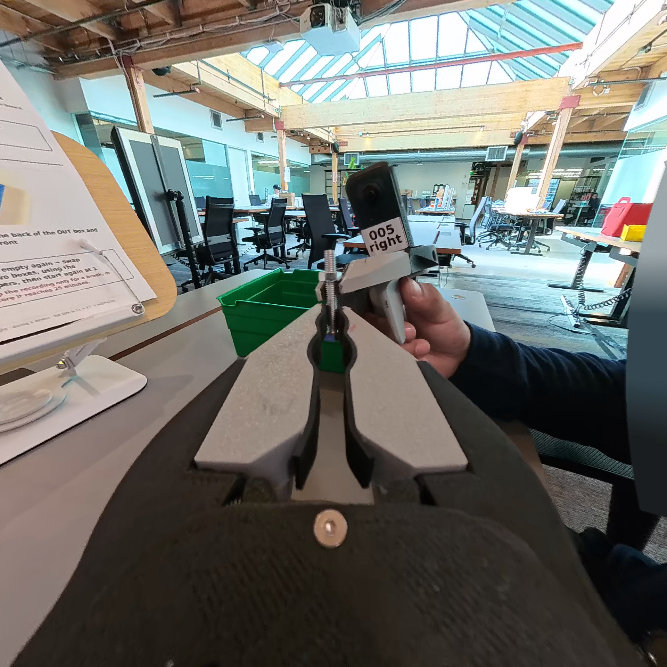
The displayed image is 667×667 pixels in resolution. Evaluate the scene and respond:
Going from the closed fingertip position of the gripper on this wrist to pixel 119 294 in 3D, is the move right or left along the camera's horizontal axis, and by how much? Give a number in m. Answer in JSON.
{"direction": "left", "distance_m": 0.243}

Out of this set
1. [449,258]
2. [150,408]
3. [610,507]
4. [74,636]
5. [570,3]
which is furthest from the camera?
[570,3]

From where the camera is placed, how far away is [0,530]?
216mm

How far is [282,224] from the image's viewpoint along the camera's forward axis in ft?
13.550

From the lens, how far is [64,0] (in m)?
3.502

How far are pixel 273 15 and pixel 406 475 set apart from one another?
201.35 inches

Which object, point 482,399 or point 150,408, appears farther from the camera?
point 150,408

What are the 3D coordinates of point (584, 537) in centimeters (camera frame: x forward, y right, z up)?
(35.7, 32.0, -26.0)

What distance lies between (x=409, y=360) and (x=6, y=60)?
25.570 ft

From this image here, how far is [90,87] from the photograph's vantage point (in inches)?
192.65

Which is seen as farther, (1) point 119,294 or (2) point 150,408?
(2) point 150,408

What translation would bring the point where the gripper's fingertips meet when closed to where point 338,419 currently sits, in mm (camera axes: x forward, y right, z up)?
(176, 6, -116)

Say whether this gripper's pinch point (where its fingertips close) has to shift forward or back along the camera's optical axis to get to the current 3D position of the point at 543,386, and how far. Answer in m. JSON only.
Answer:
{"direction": "forward", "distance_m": 0.144}

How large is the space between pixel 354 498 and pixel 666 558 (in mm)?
1293

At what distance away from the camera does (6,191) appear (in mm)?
271

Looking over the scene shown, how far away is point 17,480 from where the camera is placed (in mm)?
255

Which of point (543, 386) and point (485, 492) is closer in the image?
point (485, 492)

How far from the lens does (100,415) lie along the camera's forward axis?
33.2cm

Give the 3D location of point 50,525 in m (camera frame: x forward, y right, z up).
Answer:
(0.221, -0.223, -0.151)

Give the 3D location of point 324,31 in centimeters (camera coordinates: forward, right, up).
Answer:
(295.2, -9.7, 319.0)

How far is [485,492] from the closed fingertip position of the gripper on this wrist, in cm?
11.0

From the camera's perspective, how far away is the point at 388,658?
0.122 feet

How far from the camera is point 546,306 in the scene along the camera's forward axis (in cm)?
287.5

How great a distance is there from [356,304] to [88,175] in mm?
374

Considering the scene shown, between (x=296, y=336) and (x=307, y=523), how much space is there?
66 millimetres

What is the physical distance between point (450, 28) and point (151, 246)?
6926mm

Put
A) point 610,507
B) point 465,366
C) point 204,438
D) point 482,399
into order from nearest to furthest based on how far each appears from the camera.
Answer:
point 204,438 → point 465,366 → point 482,399 → point 610,507
